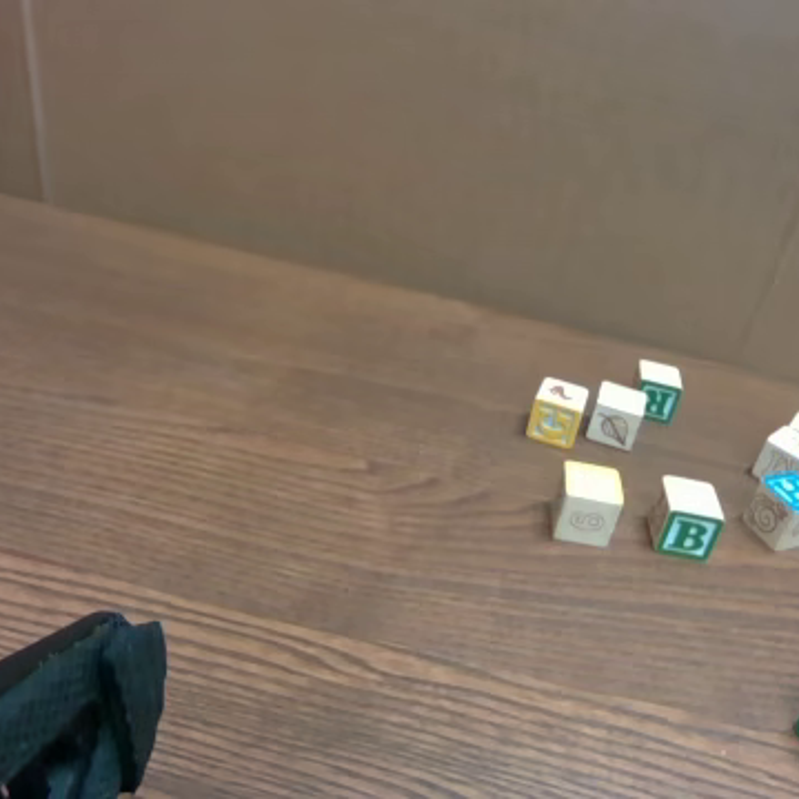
From the end effector fingertips to the blue-edged cube at column 789, row 507 it is 35.3 cm.
